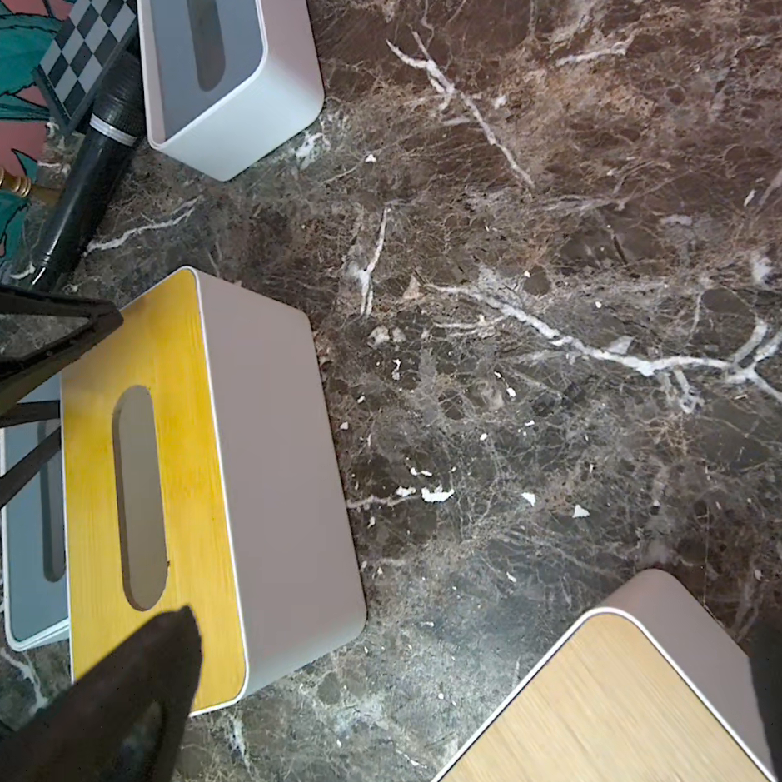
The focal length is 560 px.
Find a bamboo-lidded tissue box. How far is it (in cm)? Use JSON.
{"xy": [207, 521], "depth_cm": 27.2}
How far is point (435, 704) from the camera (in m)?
0.305
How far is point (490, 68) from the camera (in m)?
0.368
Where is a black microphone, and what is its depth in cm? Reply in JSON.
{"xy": [113, 136], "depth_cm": 50.2}
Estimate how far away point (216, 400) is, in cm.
28.8
